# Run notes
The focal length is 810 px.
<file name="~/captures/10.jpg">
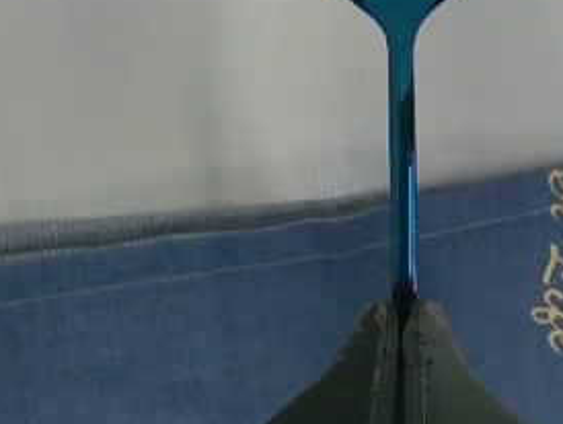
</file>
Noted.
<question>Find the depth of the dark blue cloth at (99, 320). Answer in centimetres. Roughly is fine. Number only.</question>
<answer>33</answer>
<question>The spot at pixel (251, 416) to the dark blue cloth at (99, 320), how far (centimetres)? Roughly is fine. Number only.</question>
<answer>8</answer>
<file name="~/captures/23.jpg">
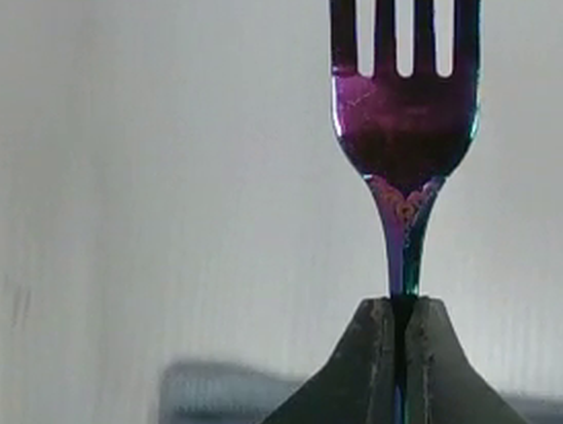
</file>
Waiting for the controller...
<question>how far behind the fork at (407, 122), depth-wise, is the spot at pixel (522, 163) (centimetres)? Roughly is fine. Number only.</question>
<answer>19</answer>
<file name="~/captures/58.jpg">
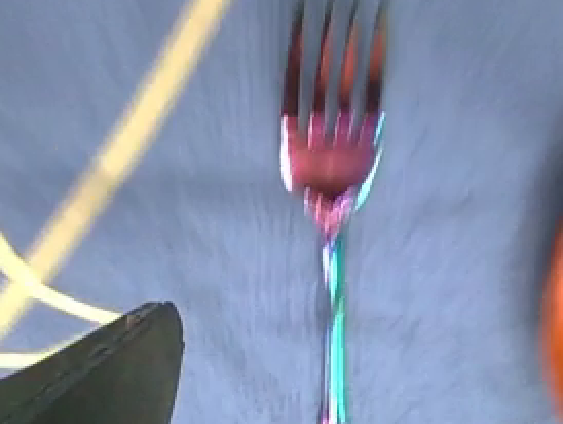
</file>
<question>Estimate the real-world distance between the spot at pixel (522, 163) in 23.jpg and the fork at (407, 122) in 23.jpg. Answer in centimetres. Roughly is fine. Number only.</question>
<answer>21</answer>
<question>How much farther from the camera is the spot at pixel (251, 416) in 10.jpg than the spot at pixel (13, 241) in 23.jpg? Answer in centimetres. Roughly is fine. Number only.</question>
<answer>5</answer>
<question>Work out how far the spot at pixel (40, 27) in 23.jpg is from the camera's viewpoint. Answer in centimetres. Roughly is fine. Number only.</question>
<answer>31</answer>
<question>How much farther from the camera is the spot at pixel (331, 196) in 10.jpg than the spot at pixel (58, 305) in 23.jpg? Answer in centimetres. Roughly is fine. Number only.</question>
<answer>5</answer>
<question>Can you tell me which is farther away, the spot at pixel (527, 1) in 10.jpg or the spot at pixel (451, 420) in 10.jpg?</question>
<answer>spot at pixel (527, 1) in 10.jpg</answer>
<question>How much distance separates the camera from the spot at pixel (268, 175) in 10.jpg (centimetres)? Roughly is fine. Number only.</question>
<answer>35</answer>
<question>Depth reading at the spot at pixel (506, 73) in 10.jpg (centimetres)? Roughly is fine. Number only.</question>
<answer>38</answer>
